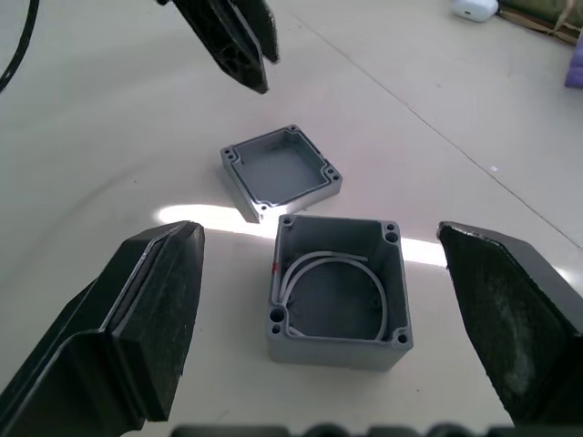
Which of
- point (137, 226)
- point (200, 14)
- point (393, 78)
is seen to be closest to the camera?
point (200, 14)

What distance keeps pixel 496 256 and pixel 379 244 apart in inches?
5.34

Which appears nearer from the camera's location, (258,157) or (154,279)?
(154,279)

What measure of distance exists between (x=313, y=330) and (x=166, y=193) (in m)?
0.160

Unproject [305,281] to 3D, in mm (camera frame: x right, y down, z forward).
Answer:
(7, 40, 223)

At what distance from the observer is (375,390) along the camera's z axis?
193mm

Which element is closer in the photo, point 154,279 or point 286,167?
point 154,279

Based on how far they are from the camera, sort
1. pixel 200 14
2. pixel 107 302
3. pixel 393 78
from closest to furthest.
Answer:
pixel 107 302 < pixel 200 14 < pixel 393 78

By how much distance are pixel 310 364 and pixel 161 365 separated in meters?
0.151

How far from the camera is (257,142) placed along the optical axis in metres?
0.293

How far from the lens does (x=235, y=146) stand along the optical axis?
0.289m

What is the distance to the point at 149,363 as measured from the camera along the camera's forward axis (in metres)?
0.062

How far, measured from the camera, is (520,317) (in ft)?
0.221

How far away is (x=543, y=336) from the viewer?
0.062 meters

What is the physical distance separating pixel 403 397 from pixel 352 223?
97 mm

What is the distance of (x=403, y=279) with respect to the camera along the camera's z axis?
0.611ft

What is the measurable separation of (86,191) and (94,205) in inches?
0.70

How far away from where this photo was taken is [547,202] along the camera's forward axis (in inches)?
10.96

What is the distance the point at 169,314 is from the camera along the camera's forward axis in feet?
0.234

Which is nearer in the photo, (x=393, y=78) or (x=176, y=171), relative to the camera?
(x=176, y=171)

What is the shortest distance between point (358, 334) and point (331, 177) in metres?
0.120

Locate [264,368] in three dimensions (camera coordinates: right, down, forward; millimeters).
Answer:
(-17, 86, 202)

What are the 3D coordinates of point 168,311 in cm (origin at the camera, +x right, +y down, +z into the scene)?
(-2.5, 1.9, 7.1)
